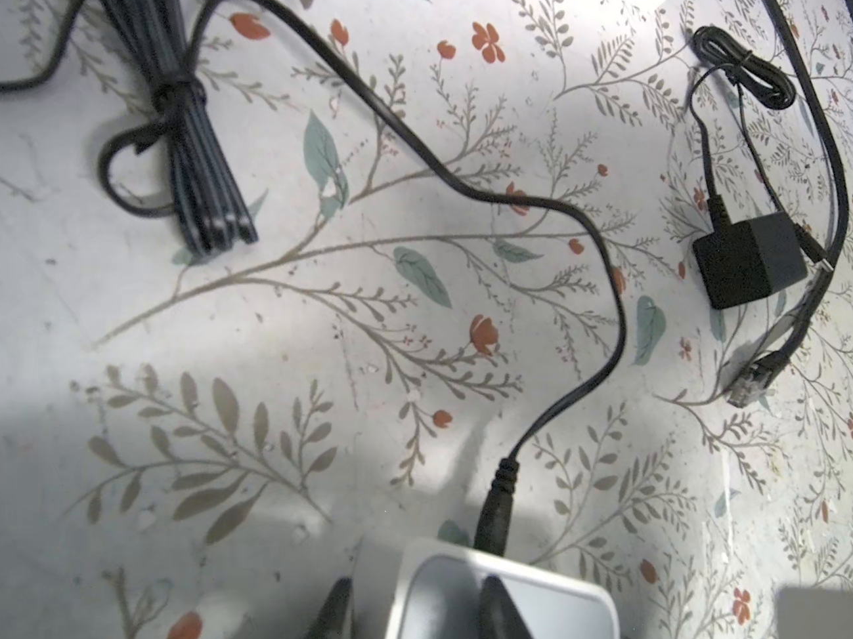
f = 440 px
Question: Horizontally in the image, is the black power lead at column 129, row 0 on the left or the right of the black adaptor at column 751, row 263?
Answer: Left

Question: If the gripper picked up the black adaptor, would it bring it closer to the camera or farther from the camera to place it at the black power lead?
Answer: Closer

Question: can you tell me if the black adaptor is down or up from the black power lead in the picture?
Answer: Down

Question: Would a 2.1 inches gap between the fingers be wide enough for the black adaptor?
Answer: Yes

